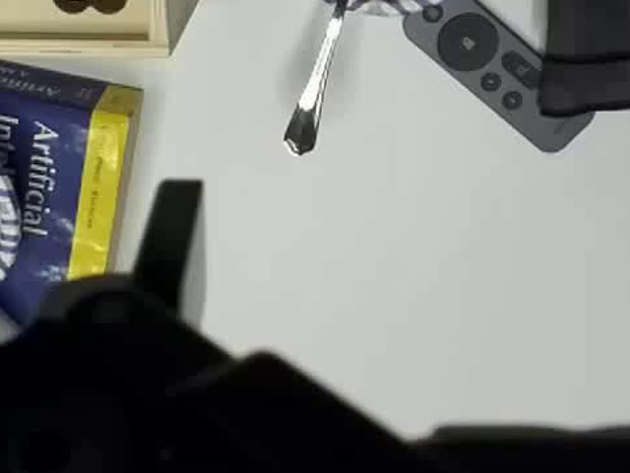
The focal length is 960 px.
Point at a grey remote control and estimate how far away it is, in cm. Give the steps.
Pixel: (460, 34)
Edge pixels: (475, 95), (521, 40)
Span in the image = sqrt((521 - 475)**2 + (95 - 40)**2) = 72 px
Physical span ~ 4.6 cm
Depth = focal length * physical span / span in the image = 960 * 4.6 / 72 = 61.3 cm
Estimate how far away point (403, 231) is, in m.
0.675
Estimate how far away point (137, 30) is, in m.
0.498
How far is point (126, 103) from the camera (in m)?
0.625
